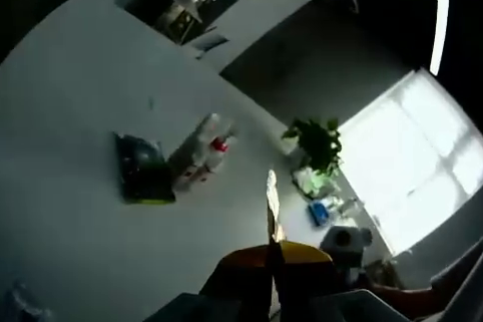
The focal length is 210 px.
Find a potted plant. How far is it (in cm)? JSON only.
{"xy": [318, 140], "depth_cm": 121.8}
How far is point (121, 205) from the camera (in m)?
0.279
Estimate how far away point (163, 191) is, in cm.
37.6
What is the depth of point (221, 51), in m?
2.791
